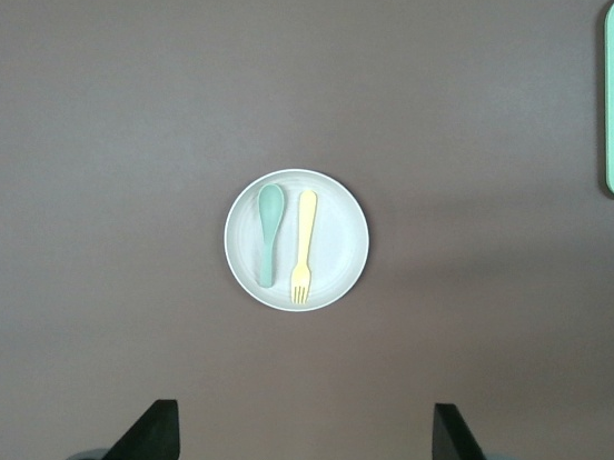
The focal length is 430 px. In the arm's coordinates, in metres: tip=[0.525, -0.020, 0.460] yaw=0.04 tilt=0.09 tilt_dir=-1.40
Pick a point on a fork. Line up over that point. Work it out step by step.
Fork: pixel (304, 245)
Going straight down, the gripper lands at: (322, 252)
Offset right in the image ≈ -0.026 m
Offset up in the image ≈ 0.012 m
Image right, in the arm's axes = (cos(yaw), sin(yaw)) = (cos(0.04), sin(0.04)) = (0.999, 0.040)
Image up, in the arm's axes = (-sin(yaw), cos(yaw)) = (-0.040, 0.999)
Move = offset right * image right + offset up * image up = -0.026 * (0.999, 0.040) + 0.012 * (-0.040, 0.999) = (-0.026, 0.011) m
New position = tip + move = (0.525, -0.020) + (-0.026, 0.011) = (0.499, -0.009) m
Distance to move = sqrt((-0.026)^2 + 0.011^2) = 0.028 m
Lined up already (within 0.02 m)? 0.028 >= 0.02, so no
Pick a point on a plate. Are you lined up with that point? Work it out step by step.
Plate: pixel (342, 233)
Going straight down, the gripper lands at: (322, 252)
Offset right in the image ≈ 0.028 m
Offset up in the image ≈ 0.026 m
Image right, in the arm's axes = (cos(yaw), sin(yaw)) = (cos(0.04), sin(0.04)) = (0.999, 0.040)
Image up, in the arm's axes = (-sin(yaw), cos(yaw)) = (-0.040, 0.999)
Move = offset right * image right + offset up * image up = 0.028 * (0.999, 0.040) + 0.026 * (-0.040, 0.999) = (0.027, 0.027) m
New position = tip + move = (0.525, -0.020) + (0.027, 0.027) = (0.552, 0.007) m
Distance to move = sqrt(0.027^2 + 0.027^2) = 0.038 m
Lined up (within 0.02 m)? 0.038 >= 0.02, so no
